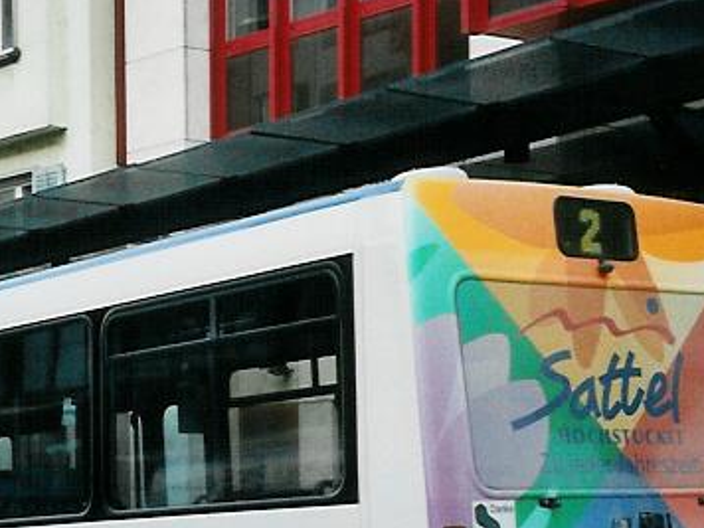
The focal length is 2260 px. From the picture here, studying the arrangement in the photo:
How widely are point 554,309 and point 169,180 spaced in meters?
7.97

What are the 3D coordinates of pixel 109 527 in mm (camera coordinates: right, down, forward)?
(-1154, 1256, 10731)

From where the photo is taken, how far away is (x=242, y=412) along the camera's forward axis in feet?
32.8

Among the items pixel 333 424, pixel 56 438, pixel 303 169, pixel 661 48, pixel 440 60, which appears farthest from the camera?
pixel 440 60

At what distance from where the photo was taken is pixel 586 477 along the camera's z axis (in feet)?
31.6

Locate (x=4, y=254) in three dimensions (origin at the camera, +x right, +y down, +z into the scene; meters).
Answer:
(-3.11, -0.10, 20.16)

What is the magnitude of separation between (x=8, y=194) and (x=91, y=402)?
15.9m

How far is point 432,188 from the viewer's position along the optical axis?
9.45m

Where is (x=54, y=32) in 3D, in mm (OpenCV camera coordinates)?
(-3337, -2601, 25399)

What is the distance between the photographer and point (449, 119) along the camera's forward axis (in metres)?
15.1

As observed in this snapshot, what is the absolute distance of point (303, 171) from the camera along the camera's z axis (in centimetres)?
1672

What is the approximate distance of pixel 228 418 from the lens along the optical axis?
33.1 ft

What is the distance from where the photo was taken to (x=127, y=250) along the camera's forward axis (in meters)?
11.0

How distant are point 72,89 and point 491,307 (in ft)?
53.7

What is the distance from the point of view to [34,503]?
37.1ft

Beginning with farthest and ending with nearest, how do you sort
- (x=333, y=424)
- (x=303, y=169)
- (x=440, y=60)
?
(x=440, y=60), (x=303, y=169), (x=333, y=424)

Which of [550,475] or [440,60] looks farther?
[440,60]

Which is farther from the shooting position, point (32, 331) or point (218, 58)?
point (218, 58)

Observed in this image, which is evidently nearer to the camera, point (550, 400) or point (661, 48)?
point (550, 400)

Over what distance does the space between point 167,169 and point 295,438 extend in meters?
7.48

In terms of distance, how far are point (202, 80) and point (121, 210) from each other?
6.08 meters

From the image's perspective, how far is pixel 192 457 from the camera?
10302 mm

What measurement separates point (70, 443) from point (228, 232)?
5.14ft
